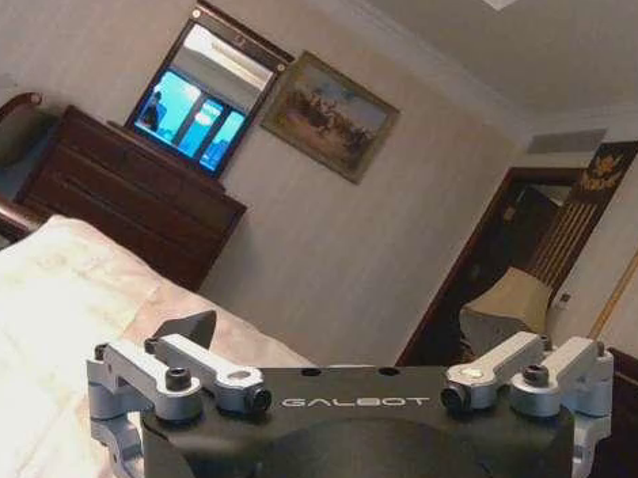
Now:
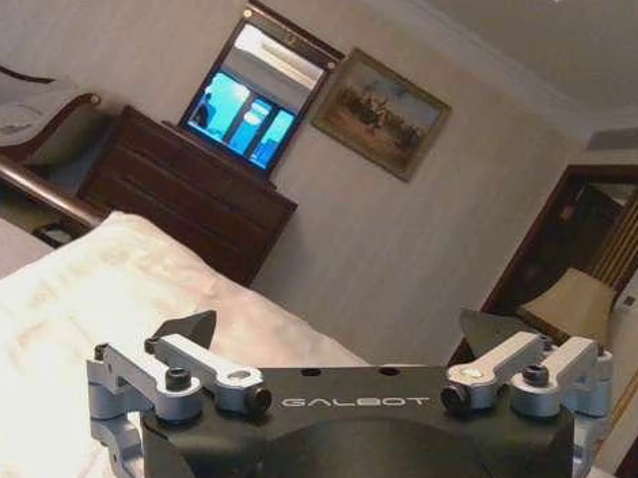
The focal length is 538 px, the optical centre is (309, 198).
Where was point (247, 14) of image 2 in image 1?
[196, 14]
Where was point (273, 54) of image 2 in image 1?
[223, 55]
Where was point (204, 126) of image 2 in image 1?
[153, 127]
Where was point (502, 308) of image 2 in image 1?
[449, 308]
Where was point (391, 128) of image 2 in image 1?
[340, 130]
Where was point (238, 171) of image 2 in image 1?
[187, 173]
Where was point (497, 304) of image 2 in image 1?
[443, 304]
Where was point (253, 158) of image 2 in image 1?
[203, 159]
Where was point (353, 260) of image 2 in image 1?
[303, 261]
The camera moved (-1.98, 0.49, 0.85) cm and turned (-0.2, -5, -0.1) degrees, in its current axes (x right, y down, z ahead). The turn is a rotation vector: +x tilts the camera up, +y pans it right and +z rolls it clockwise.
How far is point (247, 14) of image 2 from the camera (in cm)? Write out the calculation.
Match in image 1: (196, 14)
Lens distortion: small
Corrected for the turn = (196, 14) rotated by (0.2, 5, 0.1) degrees = (244, 14)
Shift in x = 244 − 247 = -3 px, too small to triangulate
Depth by eye ≈ 350.7 cm
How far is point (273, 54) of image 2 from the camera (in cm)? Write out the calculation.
Match in image 1: (223, 55)
Lens distortion: small
Corrected for the turn = (223, 55) rotated by (0.2, 5, 0.1) degrees = (271, 54)
Shift in x = 271 − 273 = -2 px, too small to triangulate
Depth by eye ≈ 358.8 cm
